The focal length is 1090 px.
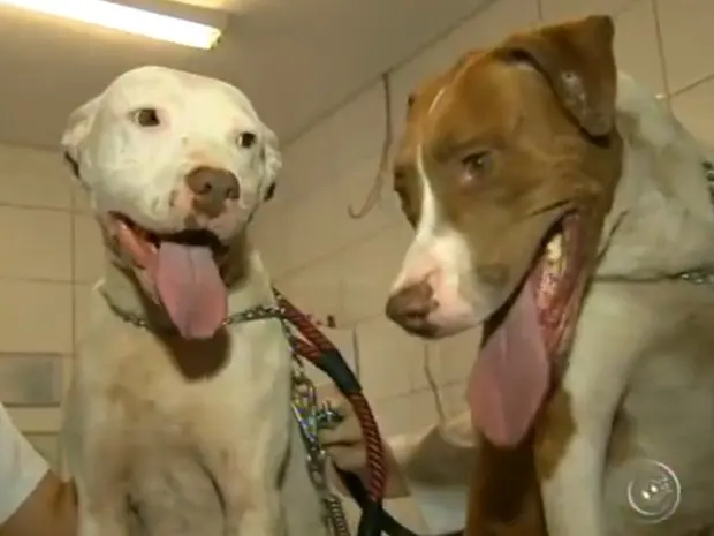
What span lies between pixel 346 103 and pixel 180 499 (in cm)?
150

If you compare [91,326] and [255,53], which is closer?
[91,326]

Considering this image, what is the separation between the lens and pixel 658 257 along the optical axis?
3.71ft

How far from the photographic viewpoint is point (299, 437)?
4.54 feet

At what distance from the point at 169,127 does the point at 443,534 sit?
29.2 inches

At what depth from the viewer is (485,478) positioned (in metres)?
1.21

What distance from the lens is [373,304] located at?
8.05 ft

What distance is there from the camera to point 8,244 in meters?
2.69

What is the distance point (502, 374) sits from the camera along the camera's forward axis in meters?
1.08

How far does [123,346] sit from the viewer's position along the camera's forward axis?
129 centimetres

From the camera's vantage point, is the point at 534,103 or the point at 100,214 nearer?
the point at 534,103

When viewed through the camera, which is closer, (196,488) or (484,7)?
(196,488)

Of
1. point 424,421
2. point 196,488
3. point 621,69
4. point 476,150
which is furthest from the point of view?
point 424,421

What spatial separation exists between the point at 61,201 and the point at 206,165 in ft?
5.39

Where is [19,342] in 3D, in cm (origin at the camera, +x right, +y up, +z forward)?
(-82, -18, 265)

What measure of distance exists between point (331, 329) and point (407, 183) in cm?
142

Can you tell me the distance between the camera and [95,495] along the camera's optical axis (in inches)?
49.9

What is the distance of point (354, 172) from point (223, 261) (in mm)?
1287

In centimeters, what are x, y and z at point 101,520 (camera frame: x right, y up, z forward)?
(-29, -29, 126)

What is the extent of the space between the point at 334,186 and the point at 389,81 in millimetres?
310

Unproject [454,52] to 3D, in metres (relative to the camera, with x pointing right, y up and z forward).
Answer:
(0.20, 0.45, 2.28)

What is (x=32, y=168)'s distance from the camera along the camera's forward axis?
2.76 meters

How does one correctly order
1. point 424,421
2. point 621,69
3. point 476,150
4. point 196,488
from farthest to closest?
point 424,421
point 621,69
point 196,488
point 476,150
